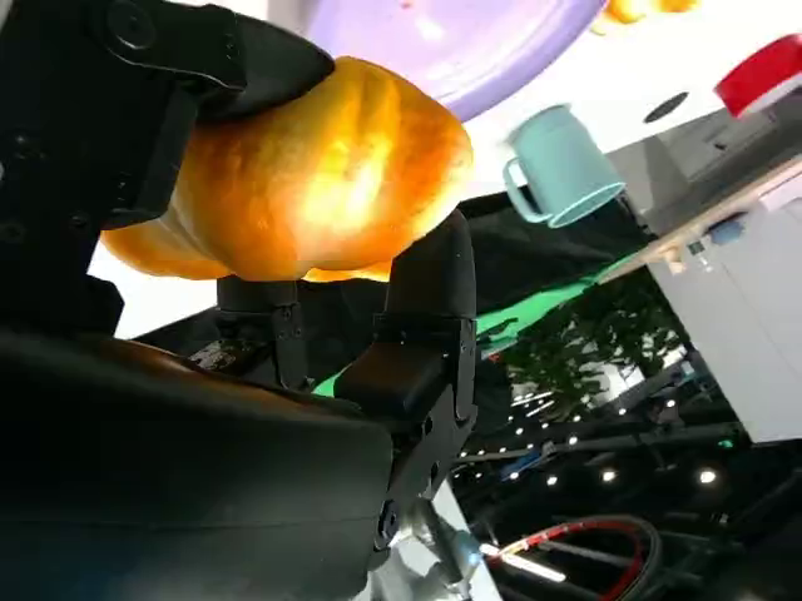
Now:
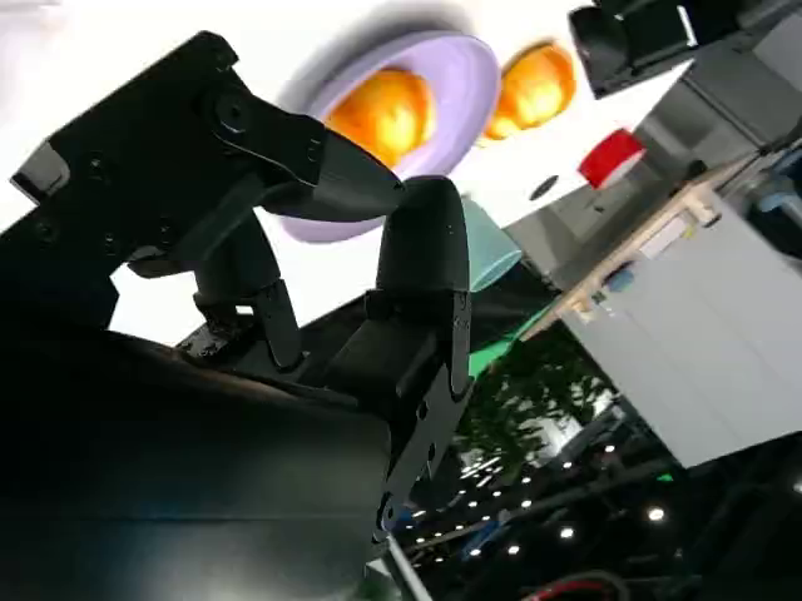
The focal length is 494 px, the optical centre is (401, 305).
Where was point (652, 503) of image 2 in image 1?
[705, 465]
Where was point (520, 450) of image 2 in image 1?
[576, 390]
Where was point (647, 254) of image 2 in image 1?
[767, 206]
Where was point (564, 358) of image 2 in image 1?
[641, 307]
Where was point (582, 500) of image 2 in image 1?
[631, 448]
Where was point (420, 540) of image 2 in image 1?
[463, 454]
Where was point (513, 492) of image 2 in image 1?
[561, 428]
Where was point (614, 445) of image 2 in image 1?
[676, 400]
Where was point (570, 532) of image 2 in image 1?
[612, 476]
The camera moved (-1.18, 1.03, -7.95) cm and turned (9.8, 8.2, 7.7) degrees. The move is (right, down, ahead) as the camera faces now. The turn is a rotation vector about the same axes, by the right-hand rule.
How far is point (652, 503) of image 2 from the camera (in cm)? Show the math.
In image 1: (705, 465)
Lens distortion: small
With the camera's turn undone = (705, 465) rotated by (-9.8, -8.2, -7.7) degrees = (654, 509)
Disparity in y = 509 − 503 = 6 px, too small to triangulate
Estimated depth ≈ 426.9 cm
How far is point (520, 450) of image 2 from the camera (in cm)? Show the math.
In image 1: (576, 390)
Lens distortion: small
With the camera's turn undone = (576, 390) rotated by (-9.8, -8.2, -7.7) degrees = (520, 455)
Disparity in y = 455 − 450 = 5 px, too small to triangulate
Estimated depth ≈ 421.7 cm
